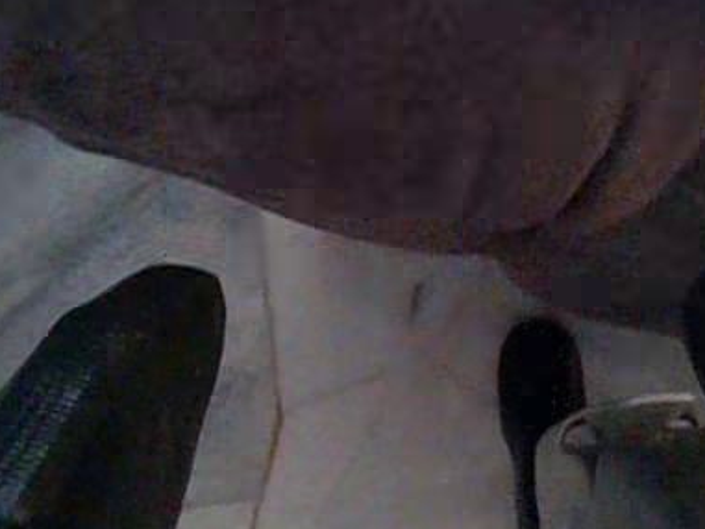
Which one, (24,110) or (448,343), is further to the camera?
(448,343)

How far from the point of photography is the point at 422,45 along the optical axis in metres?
0.106

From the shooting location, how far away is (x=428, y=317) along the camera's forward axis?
628 millimetres

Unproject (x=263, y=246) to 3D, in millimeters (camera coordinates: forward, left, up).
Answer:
(655, 75, 14)

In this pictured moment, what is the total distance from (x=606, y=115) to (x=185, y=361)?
0.078 metres

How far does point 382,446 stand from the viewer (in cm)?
62.5

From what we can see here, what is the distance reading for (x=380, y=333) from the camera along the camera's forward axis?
2.073 ft

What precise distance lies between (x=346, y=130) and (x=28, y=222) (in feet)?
2.097

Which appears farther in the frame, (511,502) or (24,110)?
(511,502)

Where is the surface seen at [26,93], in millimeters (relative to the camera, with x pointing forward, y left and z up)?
(132, 55, 29)

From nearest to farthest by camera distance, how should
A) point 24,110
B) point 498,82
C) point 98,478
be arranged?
point 98,478, point 498,82, point 24,110

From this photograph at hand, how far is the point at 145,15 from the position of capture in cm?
10.6

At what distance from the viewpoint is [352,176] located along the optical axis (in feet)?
0.444

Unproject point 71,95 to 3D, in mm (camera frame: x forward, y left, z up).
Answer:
(128, 47, 28)

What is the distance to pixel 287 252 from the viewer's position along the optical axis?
65.1 centimetres

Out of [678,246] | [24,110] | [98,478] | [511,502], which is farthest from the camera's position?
[511,502]

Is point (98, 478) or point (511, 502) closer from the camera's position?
point (98, 478)

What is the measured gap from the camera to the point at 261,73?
11.2 centimetres

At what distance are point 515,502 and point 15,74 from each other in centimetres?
55.5

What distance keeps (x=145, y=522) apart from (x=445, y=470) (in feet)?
1.866

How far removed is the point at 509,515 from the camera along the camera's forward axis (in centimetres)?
61.0

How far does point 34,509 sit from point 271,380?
0.588 m

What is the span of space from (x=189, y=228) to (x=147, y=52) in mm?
567
